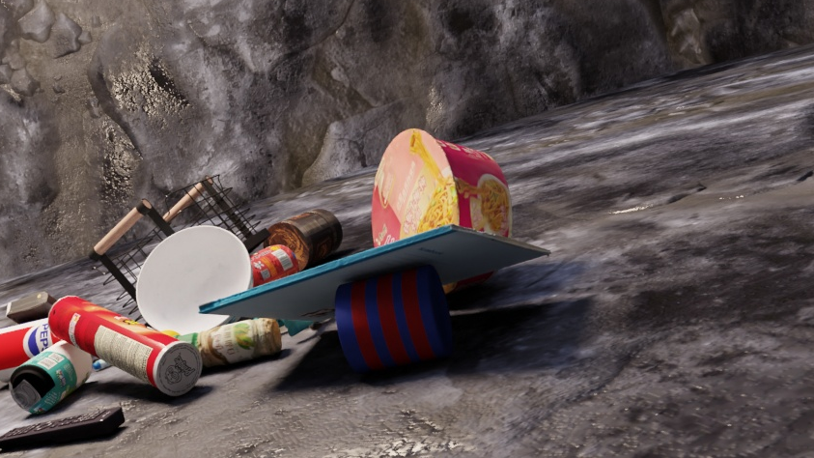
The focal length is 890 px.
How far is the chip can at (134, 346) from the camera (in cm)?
89.5
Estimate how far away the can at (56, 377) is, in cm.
95.4
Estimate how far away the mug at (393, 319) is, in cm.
72.7
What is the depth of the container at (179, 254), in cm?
122.1
